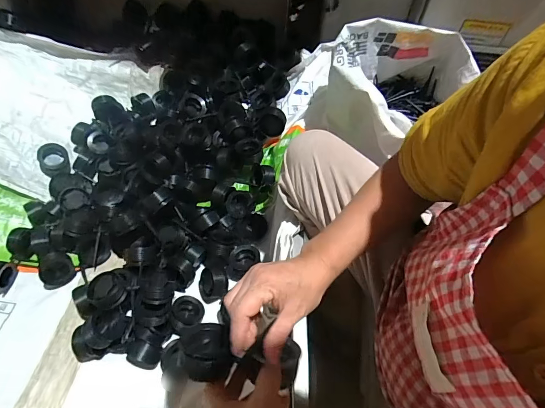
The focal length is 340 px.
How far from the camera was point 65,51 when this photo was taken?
85.6 centimetres

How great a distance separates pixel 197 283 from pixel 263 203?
21.3 cm

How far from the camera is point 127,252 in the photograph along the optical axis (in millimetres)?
617

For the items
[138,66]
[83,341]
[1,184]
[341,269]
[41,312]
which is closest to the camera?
[341,269]

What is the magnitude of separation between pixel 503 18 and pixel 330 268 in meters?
0.711

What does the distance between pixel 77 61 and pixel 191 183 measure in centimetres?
47.3

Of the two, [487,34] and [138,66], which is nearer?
[487,34]

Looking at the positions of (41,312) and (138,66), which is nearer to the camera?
(41,312)

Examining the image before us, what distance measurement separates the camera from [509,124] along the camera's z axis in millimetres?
214

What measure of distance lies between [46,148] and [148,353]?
1.712 feet

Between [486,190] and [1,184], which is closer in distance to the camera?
[486,190]

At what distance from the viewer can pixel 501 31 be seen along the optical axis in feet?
2.358

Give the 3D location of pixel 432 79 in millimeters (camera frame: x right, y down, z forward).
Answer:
(347, -270, 726)

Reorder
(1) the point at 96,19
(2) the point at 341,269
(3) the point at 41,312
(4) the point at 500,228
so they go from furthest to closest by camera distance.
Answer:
(1) the point at 96,19 > (3) the point at 41,312 > (2) the point at 341,269 > (4) the point at 500,228

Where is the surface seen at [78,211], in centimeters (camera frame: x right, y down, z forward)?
(-39.3, 1.6, 70.1)

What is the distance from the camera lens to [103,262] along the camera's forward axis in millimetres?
721

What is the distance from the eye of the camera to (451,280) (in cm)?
23.6

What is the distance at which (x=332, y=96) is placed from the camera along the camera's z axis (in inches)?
30.17

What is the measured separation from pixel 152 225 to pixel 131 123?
26.8 cm

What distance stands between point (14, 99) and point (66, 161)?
0.180 m

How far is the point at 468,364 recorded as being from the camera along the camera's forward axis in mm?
224

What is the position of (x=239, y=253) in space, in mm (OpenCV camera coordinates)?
(-64, 98, 674)

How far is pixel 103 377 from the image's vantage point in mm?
731
